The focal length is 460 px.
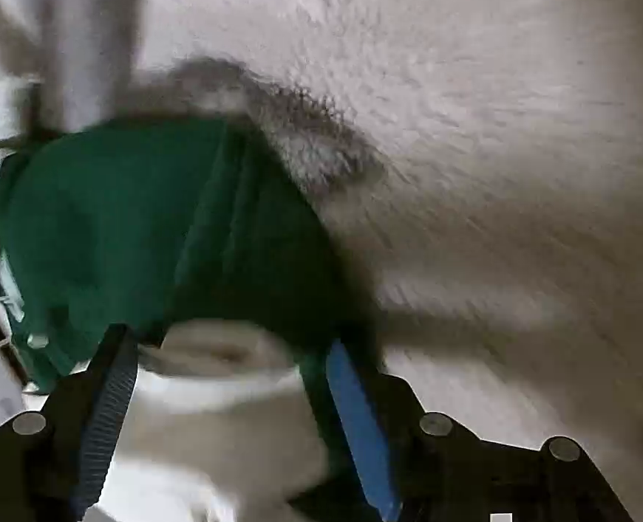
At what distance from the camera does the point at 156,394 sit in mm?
113

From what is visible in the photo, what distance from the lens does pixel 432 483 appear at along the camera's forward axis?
67 millimetres

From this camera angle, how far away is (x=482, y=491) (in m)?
0.06

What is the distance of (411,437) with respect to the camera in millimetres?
78

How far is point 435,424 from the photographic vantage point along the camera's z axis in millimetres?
80

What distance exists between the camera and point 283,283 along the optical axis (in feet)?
0.39

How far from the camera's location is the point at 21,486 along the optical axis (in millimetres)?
52

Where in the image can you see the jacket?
[146, 234]

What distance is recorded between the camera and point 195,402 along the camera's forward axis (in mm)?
113

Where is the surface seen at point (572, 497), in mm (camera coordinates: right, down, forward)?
(44, 40, 60)
